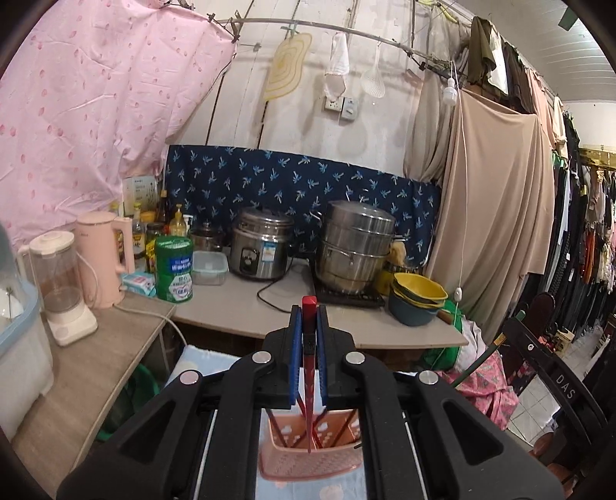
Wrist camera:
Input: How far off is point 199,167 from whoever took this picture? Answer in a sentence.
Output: The depth of point 199,167 is 1.027 m.
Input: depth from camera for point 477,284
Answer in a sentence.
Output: The distance between the lens and point 477,284 is 1.121 m.
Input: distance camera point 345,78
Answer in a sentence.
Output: Measured from the camera, point 345,78 is 0.810 m away.
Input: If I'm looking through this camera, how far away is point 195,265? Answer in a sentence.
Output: Point 195,265 has a depth from the camera of 0.774 m.
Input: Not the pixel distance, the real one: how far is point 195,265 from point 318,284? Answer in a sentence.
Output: Point 195,265 and point 318,284 sit about 0.467 m from each other.
